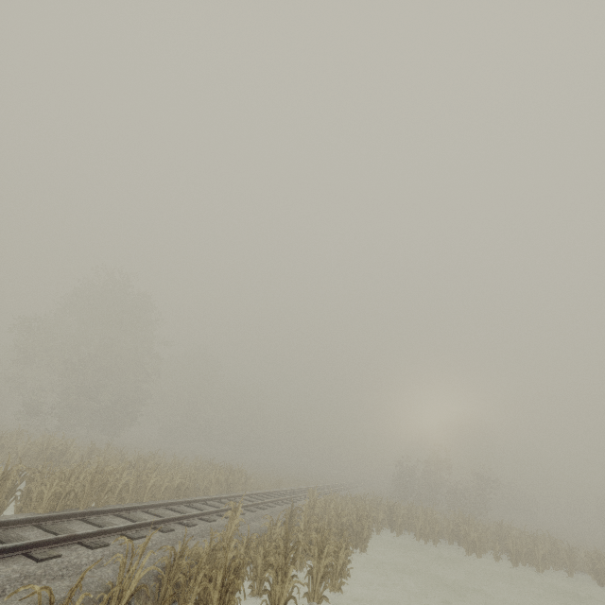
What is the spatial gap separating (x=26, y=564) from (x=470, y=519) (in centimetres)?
2352

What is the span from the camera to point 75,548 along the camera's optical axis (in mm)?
6844

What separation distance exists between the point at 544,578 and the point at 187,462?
94.5ft

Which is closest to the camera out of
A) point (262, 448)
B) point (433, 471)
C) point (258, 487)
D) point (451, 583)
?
point (451, 583)

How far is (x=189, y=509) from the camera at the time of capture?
40.1ft

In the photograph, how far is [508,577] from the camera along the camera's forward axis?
15758 millimetres

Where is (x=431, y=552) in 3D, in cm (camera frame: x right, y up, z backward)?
(741, -1436, -1738)

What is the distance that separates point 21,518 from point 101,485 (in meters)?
4.16

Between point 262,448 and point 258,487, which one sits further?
point 262,448

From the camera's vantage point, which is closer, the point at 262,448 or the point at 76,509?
the point at 76,509

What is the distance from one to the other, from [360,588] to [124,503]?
9723mm

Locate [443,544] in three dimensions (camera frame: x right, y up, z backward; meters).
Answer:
(9.15, -15.71, -19.59)

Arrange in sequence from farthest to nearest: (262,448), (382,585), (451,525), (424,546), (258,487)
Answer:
(262,448)
(258,487)
(451,525)
(424,546)
(382,585)

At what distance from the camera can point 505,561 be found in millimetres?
18453

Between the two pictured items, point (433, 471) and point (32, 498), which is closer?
point (32, 498)

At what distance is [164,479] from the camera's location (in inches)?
561

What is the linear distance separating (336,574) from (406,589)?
4.45 meters

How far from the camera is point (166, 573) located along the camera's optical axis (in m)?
6.71

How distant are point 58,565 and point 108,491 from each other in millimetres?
5747

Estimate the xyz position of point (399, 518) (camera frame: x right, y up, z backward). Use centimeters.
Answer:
(610, -1359, -1903)
